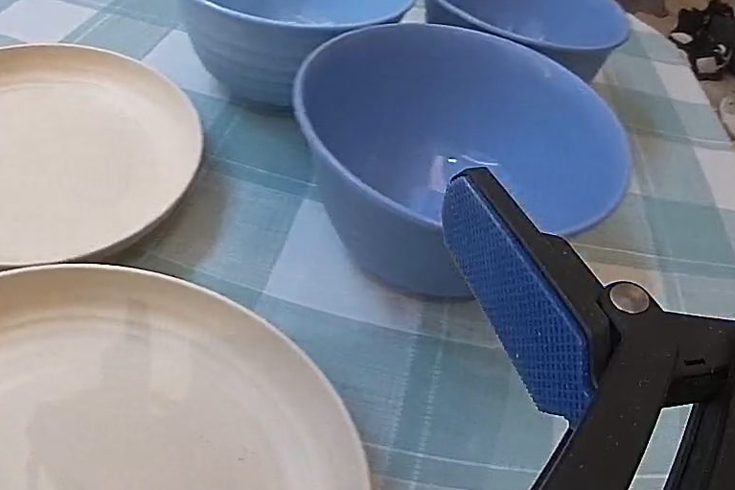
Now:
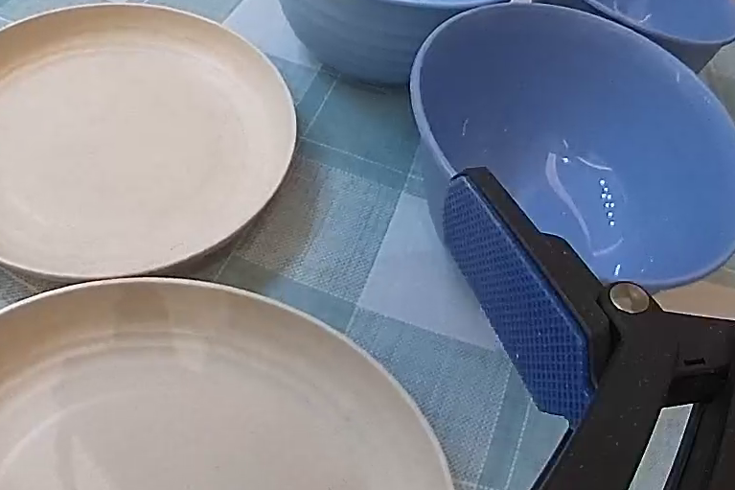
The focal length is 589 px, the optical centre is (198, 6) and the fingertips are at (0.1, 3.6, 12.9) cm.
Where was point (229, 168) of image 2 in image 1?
[138, 179]
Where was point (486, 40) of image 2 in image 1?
[368, 57]
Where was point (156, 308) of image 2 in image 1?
[84, 291]
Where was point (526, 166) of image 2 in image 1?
[415, 168]
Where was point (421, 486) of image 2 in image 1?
[332, 446]
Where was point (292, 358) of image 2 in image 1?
[207, 335]
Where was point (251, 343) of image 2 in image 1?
[170, 323]
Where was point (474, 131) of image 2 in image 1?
[364, 139]
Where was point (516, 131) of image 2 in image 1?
[405, 137]
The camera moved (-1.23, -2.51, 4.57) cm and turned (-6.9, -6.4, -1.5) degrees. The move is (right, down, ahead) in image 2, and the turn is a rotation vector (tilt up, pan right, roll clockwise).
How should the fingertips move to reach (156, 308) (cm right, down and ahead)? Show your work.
Same point in image 1: (84, 291)
Lens distortion: noticeable, but triangulation still works here
With the camera's turn undone = (84, 291) rotated by (6.9, 6.4, 1.5) degrees = (149, 202)
Disparity in y = 202 - 308 = -106 px
Pixels from centre = 202 - 6 = 196 px
Depth = (focal length * move down - pixels from centre * move ahead) / disparity = (589 * (-2.51) - 196 * 4.57) / (-106) = (-1478.39 - 895.72) / (-106) = -2374.11 / (-106) = 22.4 cm
Right of the camera: about -1.8 cm
Down from the camera: about 12.6 cm
From the fingertips = (right, down, depth) - fingertips = (-1.8, 12.6, 22.4) - (0.1, 3.6, 12.9) = (-1.9, 9.0, 9.5) cm
Between the fingers? no
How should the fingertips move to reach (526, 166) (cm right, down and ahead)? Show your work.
Same point in image 1: (415, 168)
Lens distortion: too large to triangulate
Estimated depth: about 28.9 cm
Right of the camera: about 18.7 cm
Down from the camera: about 9.1 cm
From the fingertips = (right, down, depth) - fingertips = (18.7, 9.1, 28.9) - (0.1, 3.6, 12.9) = (18.6, 5.5, 16.0) cm
Between the fingers? no
